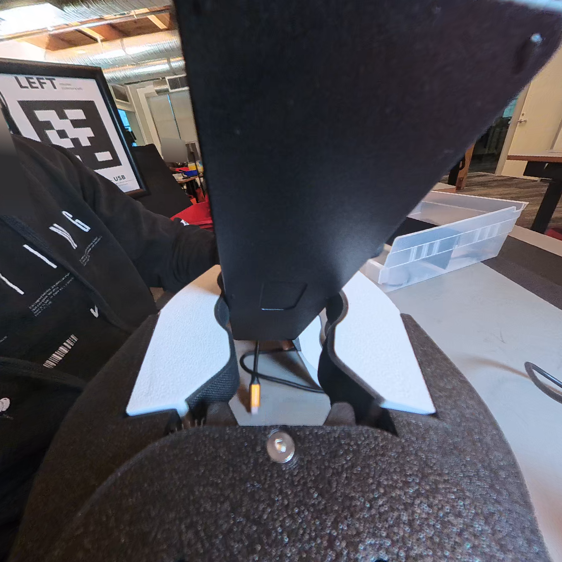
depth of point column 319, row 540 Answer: 38 mm
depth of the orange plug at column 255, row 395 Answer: 237 mm
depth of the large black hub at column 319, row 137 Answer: 45 mm
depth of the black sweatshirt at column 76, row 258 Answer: 292 mm
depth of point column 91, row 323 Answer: 281 mm
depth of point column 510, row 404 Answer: 218 mm
